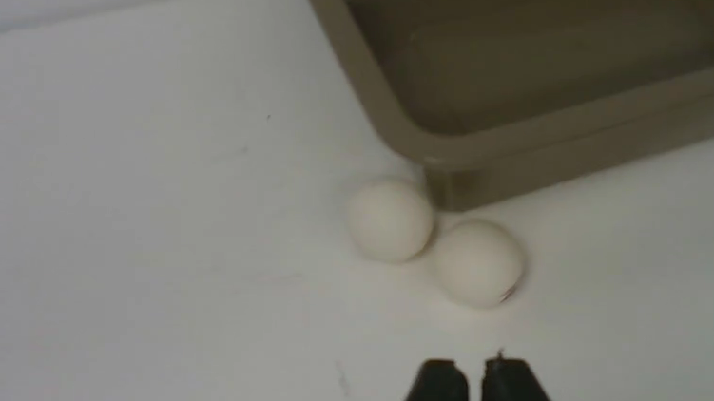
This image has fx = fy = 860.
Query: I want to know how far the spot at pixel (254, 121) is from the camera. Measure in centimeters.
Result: About 47.9 centimeters.
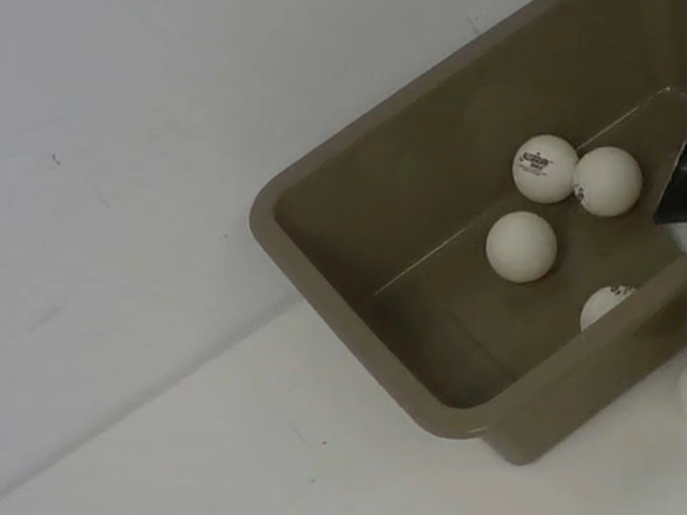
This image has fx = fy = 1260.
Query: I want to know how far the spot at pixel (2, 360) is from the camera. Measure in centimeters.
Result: About 70.0 centimeters.
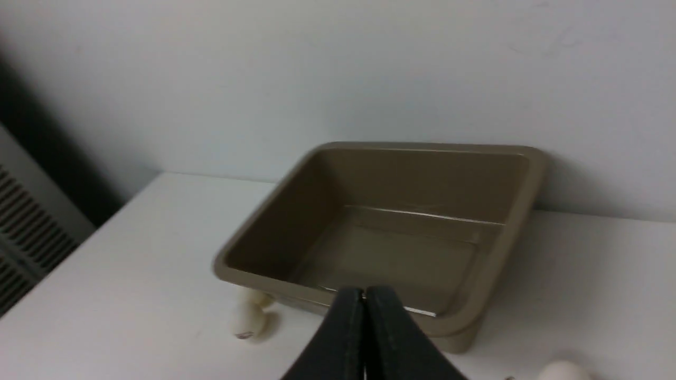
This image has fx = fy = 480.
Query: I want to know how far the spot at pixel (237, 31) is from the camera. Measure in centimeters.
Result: About 58.4 centimeters.
